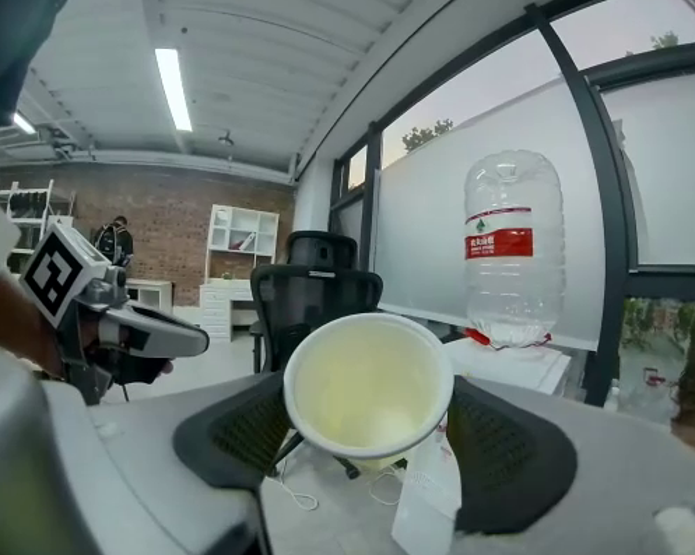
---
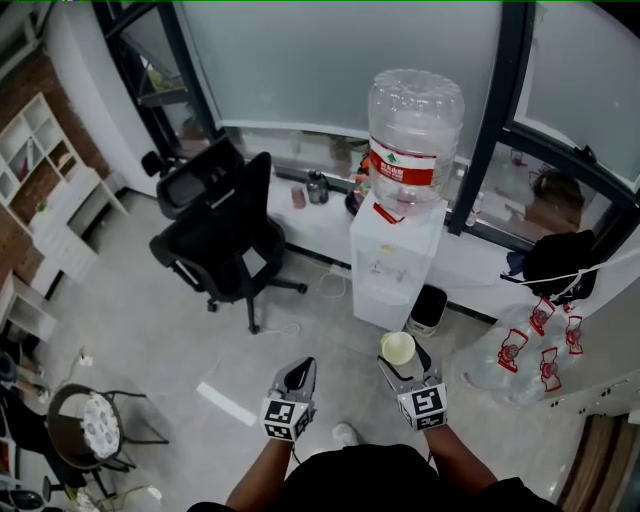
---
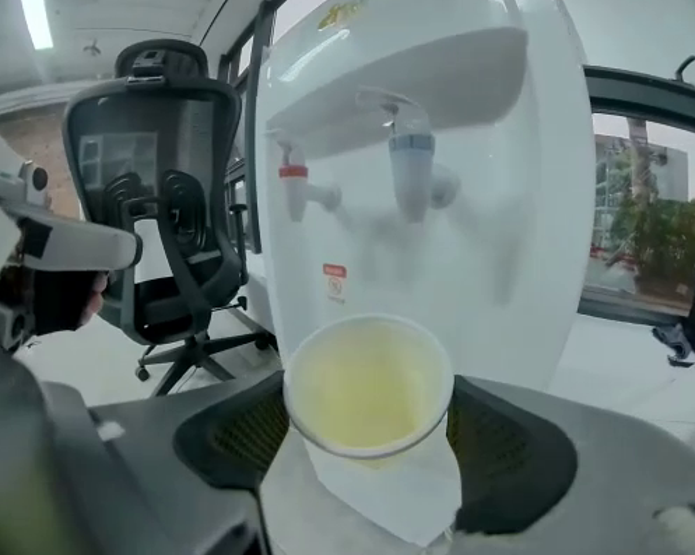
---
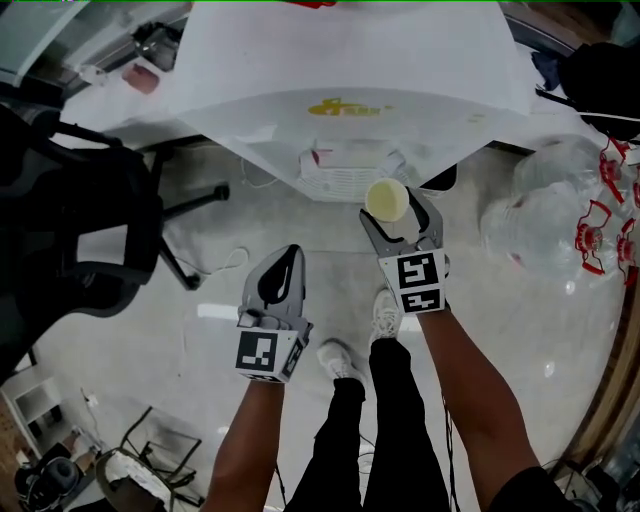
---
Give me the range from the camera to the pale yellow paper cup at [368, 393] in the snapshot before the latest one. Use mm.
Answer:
About 94mm
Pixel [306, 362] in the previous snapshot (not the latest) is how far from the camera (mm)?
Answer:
About 95mm
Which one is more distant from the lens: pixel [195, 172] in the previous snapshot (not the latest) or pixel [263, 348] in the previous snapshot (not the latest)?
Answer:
Pixel [263, 348] in the previous snapshot (not the latest)
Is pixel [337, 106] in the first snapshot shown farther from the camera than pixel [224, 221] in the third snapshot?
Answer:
Yes
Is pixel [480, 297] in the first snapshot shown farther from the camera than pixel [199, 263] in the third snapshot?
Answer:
No
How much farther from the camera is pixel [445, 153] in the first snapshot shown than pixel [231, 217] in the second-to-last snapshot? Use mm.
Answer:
380mm
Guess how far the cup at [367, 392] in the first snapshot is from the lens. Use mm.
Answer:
About 94mm
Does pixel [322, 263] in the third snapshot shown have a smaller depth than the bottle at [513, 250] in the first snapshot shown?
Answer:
Yes
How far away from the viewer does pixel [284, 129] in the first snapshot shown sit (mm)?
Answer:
About 2264mm
